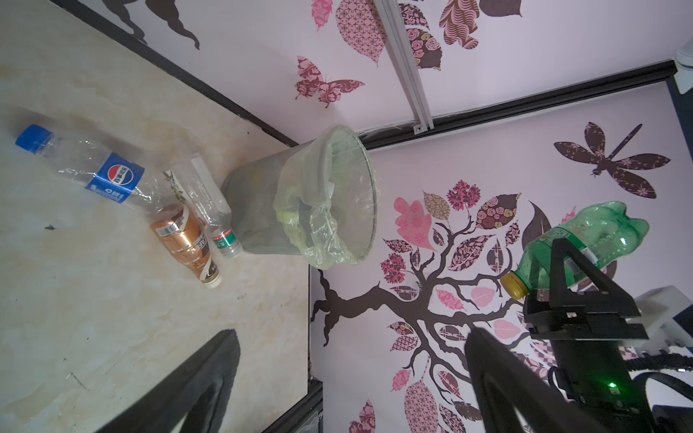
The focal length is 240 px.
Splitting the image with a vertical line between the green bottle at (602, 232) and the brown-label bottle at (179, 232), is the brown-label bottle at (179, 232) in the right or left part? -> left
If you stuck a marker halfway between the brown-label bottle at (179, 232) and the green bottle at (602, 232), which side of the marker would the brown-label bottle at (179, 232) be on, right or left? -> left
